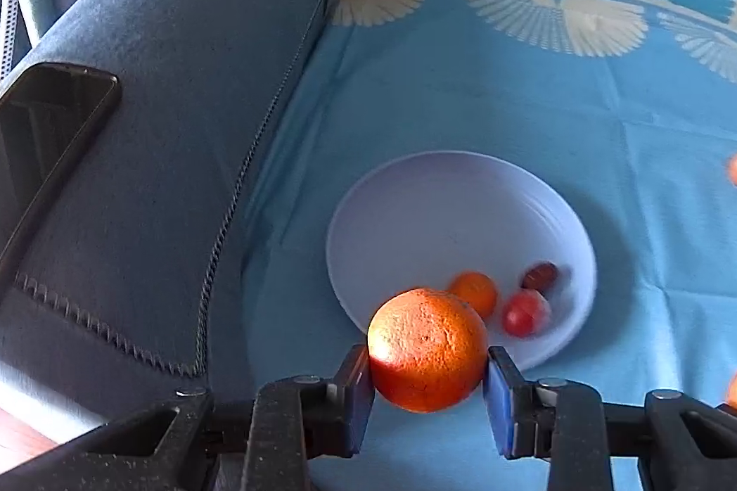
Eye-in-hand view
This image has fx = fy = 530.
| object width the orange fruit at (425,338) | 3.2 cm |
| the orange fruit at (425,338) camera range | 13.9 cm |
